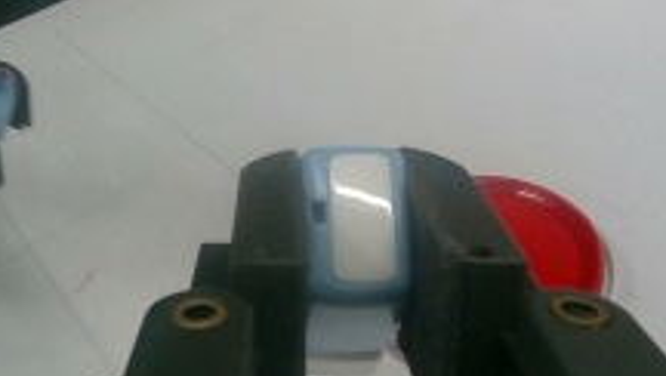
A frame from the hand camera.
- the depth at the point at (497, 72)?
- 0.332 m
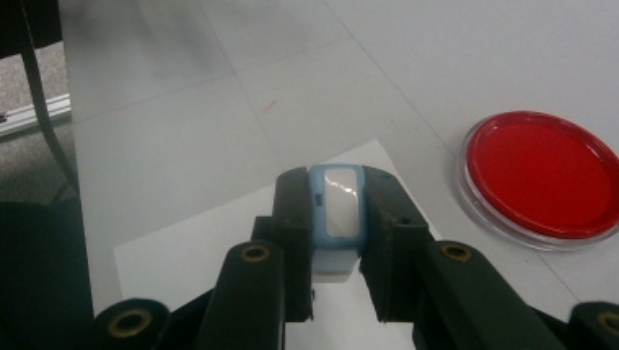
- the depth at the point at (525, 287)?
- 0.162 m
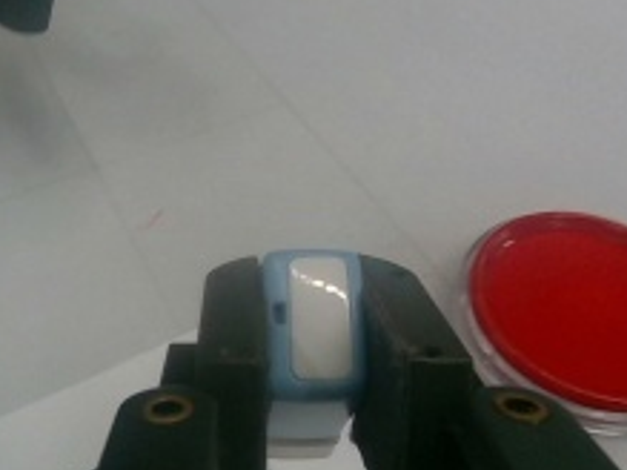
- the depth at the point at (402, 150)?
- 0.271 m
